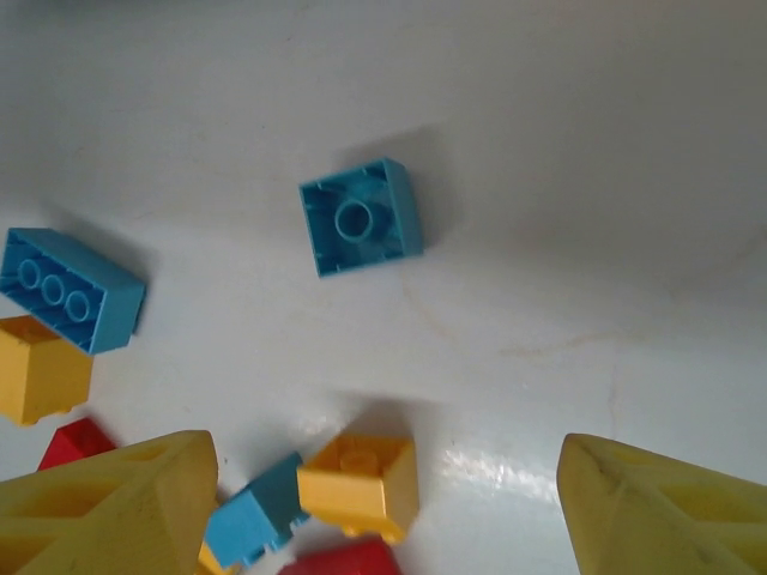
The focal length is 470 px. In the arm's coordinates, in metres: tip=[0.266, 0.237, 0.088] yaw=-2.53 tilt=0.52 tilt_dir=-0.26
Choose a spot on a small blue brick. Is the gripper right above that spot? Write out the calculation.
Small blue brick: pixel (361, 216)
Going straight down, the gripper lands at: (460, 368)
Error right in the image ≈ -0.031 m
Error up in the image ≈ 0.052 m
Image right, in the arm's axes = (cos(yaw), sin(yaw)) = (cos(-2.53), sin(-2.53)) = (-0.819, -0.574)
Image up, in the arm's axes = (-sin(yaw), cos(yaw)) = (0.574, -0.819)
Move = error right × image right + error up × image up = -0.031 × (-0.819, -0.574) + 0.052 × (0.574, -0.819) = (0.055, -0.025) m
Target = tip + move = (0.266, 0.237) + (0.055, -0.025) = (0.321, 0.212) m
Distance to move = √(0.055² + (-0.025)²) = 0.060 m
Lined up (within 0.02 m)? 0.060 ≥ 0.02, so no
